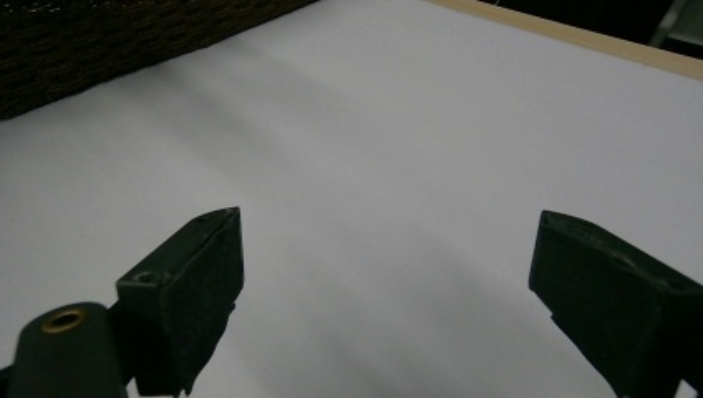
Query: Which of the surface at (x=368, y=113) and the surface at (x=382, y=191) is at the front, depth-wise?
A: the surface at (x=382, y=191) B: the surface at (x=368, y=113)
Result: A: the surface at (x=382, y=191)
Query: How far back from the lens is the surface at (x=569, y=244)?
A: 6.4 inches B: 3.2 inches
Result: B: 3.2 inches
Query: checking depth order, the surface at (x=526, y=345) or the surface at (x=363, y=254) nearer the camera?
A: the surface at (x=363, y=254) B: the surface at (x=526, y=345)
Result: B: the surface at (x=526, y=345)
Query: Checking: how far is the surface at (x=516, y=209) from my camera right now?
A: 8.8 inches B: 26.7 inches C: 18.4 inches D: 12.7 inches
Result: A: 8.8 inches
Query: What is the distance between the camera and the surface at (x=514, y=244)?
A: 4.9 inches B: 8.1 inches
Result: B: 8.1 inches
